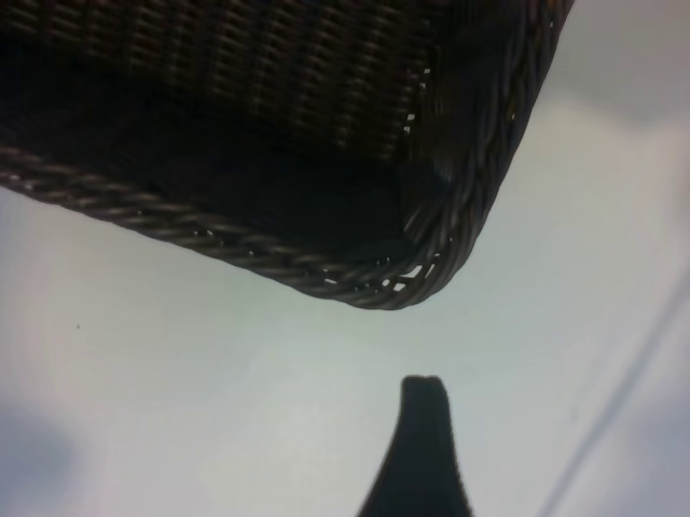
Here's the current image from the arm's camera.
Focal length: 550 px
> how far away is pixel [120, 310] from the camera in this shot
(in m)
Approximately 0.305 metres
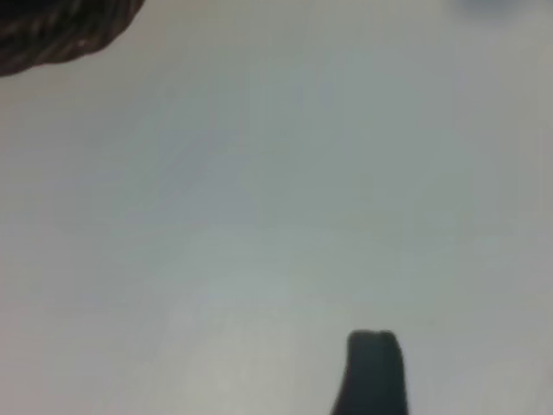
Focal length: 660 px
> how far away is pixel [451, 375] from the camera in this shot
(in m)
Approximately 0.306 metres
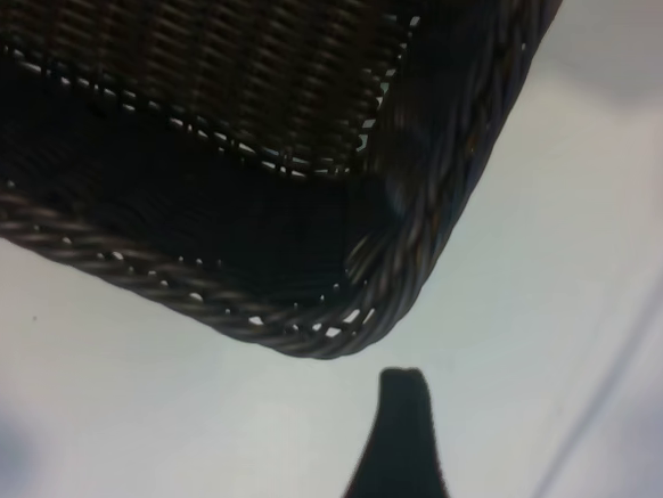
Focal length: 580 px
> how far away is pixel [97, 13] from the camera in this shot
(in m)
Approximately 0.267 metres
